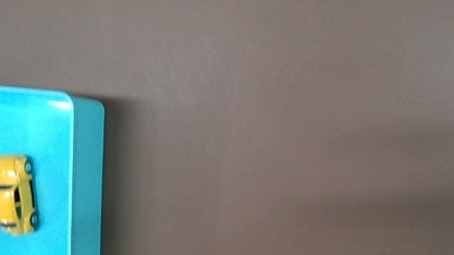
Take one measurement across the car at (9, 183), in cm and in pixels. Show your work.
Physical size: about 10.3 cm
Opposite edges: (7, 154), (15, 235)
Apparent size = sqrt((15 - 7)^2 + (235 - 154)^2) = 81 px
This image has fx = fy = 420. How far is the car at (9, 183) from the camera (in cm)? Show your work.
Distance from the camera = focal length * physical size / apparent size = 420 * 10.3 / 81 = 53.4 cm
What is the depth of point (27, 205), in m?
0.541
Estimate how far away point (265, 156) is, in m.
0.523
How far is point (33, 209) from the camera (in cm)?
55.2
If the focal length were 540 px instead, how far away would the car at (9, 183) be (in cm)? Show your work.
Distance from the camera = focal length * physical size / apparent size = 540 * 10.3 / 81 = 68.7 cm
